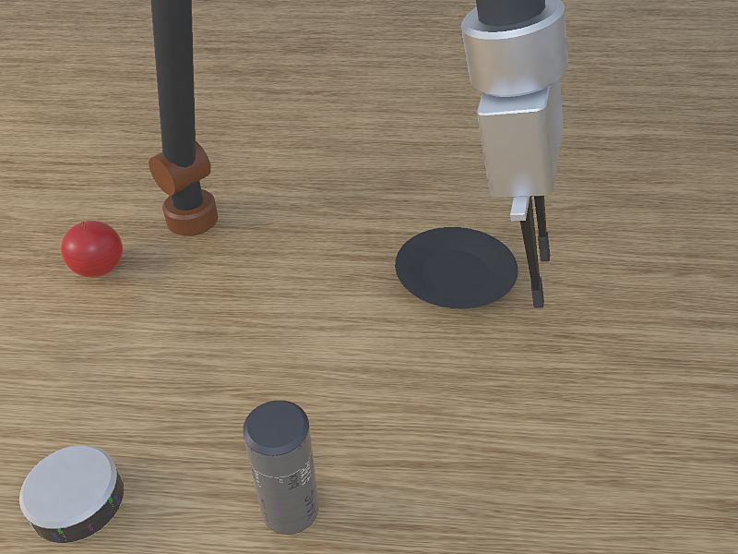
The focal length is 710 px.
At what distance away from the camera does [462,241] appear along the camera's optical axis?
920mm

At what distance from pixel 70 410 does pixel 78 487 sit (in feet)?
0.420

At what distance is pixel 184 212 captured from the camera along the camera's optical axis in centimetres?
93.4

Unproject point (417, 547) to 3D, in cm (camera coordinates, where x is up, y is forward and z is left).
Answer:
(-24.0, 62.7, -4.3)

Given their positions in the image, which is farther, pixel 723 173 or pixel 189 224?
pixel 723 173

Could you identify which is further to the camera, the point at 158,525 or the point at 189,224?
the point at 189,224

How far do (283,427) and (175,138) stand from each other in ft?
1.440

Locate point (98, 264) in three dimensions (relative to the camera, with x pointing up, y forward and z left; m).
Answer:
(0.015, 0.861, 0.330)

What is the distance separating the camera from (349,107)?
3.940 ft

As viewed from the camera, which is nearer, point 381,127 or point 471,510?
point 471,510

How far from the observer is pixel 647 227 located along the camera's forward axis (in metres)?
0.952

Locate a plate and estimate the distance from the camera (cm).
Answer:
(456,268), 89.2 cm

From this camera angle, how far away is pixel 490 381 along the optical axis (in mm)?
763

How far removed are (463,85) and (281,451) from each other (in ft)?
2.886

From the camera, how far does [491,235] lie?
919 millimetres

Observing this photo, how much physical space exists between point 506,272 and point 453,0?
2.922ft

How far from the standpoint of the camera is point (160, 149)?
1.114 m

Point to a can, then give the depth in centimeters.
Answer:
(282, 465), 56.0 centimeters

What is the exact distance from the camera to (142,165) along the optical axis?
1.081 m
